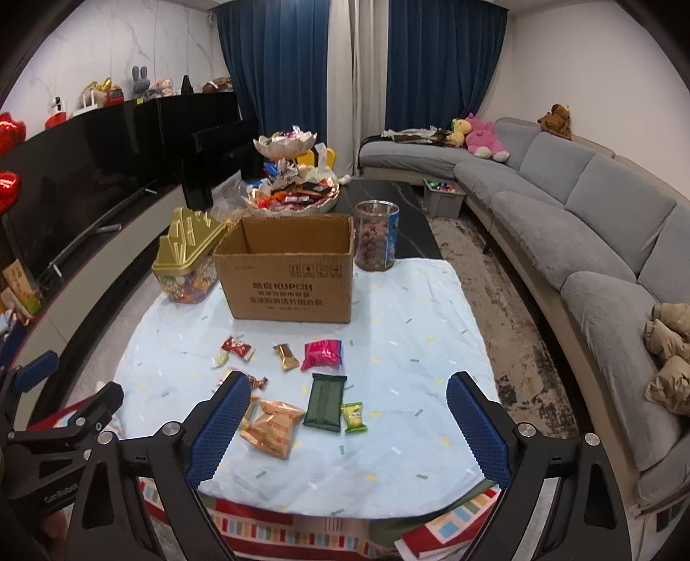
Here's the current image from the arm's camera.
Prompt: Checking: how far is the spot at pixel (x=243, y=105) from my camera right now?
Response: I'd estimate 217.5 cm.

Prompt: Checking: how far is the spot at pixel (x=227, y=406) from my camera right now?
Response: I'd estimate 8.7 cm.

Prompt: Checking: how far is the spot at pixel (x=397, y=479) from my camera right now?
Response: I'd estimate 27.9 cm.

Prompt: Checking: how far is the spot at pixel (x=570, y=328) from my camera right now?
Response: I'd estimate 68.0 cm.

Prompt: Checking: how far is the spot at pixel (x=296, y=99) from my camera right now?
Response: I'd estimate 208.0 cm.

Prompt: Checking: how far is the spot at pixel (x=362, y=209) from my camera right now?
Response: I'd estimate 59.6 cm.

